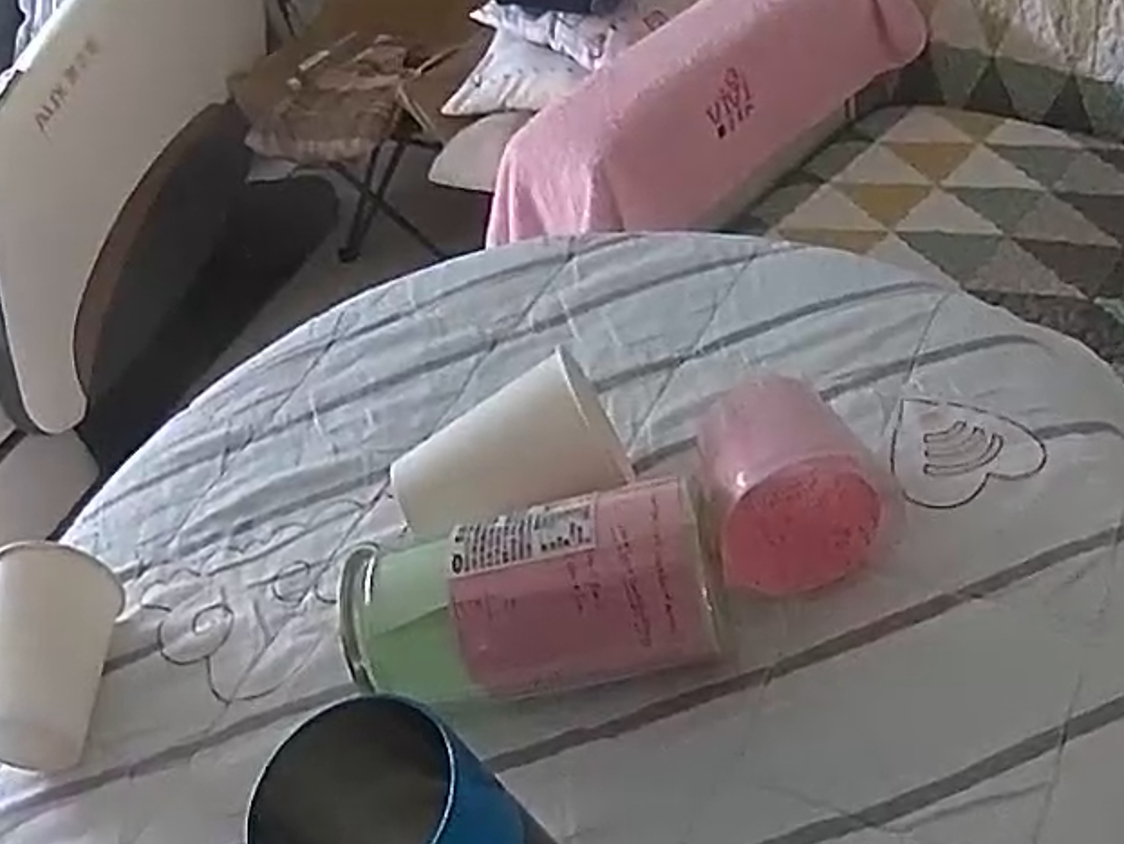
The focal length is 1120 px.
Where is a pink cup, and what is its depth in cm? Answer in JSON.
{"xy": [796, 487], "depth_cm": 38.5}
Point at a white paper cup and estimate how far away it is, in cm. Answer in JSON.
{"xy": [53, 600], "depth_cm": 44.9}
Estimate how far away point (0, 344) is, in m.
1.539
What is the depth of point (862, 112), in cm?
130.1
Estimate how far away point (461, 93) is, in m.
1.524
